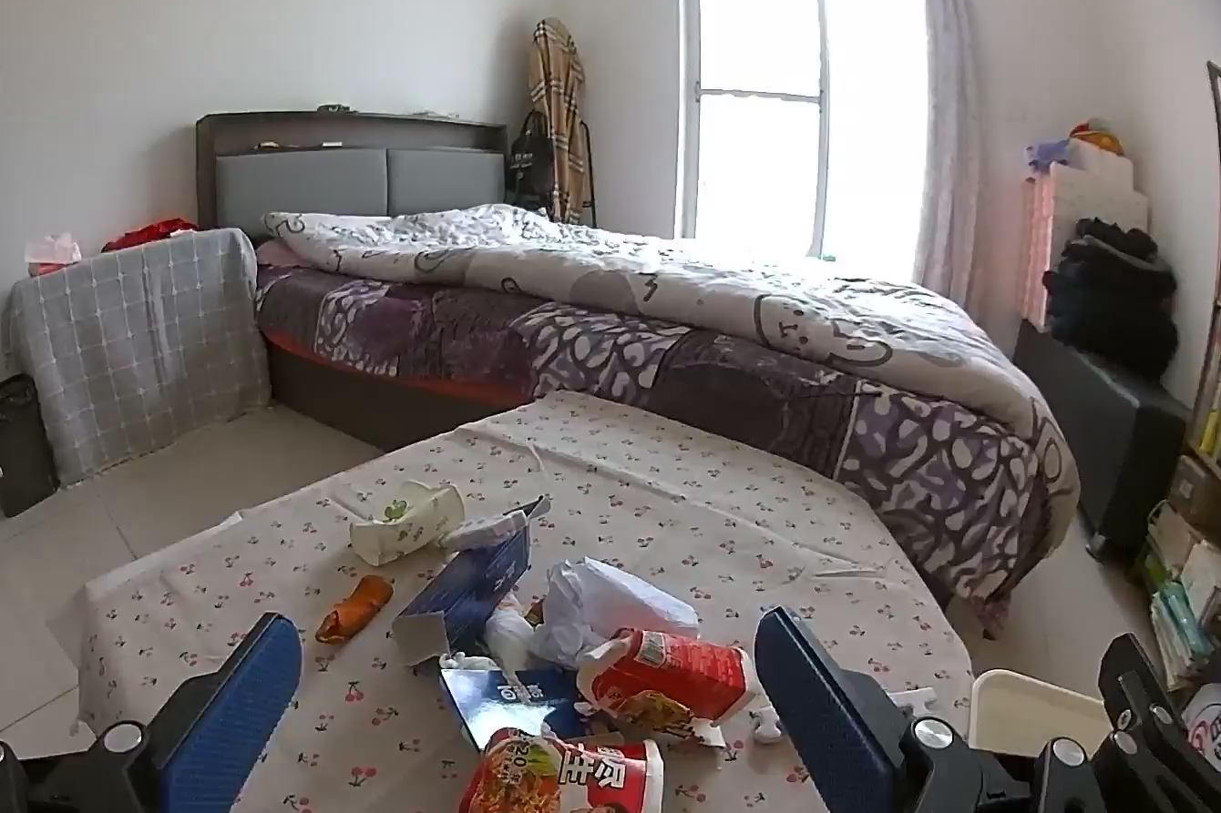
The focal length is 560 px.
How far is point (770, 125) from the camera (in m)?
2.193
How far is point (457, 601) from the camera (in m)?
0.339
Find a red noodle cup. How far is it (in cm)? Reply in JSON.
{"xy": [561, 807], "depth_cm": 21.1}
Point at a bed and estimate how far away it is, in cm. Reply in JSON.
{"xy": [630, 334], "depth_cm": 79.7}
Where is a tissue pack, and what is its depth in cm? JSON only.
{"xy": [408, 521], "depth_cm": 43.8}
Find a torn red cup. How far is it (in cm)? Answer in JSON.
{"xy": [671, 675], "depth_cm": 27.4}
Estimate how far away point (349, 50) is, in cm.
169.9
